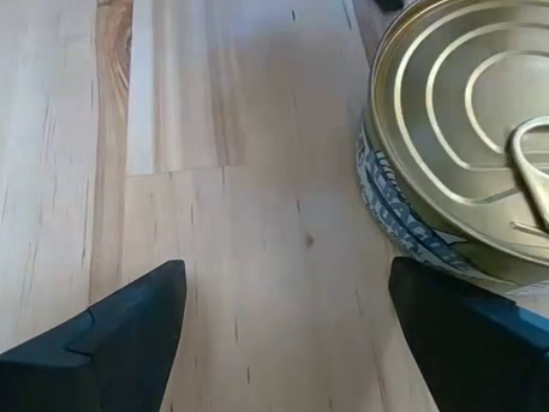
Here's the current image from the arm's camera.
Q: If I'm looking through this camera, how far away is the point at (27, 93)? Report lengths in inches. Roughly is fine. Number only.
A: 6
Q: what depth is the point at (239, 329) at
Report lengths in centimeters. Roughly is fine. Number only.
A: 11
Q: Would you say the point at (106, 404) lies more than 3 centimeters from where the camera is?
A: yes
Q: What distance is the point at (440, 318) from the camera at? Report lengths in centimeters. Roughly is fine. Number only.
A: 9
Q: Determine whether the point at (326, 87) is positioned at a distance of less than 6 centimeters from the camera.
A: no
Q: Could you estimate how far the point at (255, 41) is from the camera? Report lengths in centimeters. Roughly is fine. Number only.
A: 15
